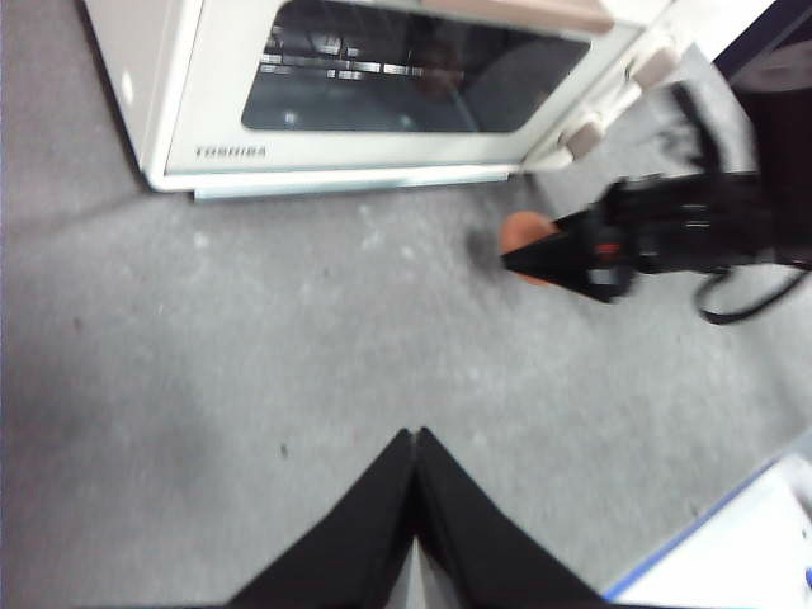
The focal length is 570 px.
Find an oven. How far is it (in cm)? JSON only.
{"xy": [230, 127], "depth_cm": 31.0}
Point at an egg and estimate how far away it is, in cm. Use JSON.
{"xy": [523, 234], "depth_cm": 45.0}
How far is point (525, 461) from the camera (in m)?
0.394
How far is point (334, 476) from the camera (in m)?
0.325
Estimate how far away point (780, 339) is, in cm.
64.1
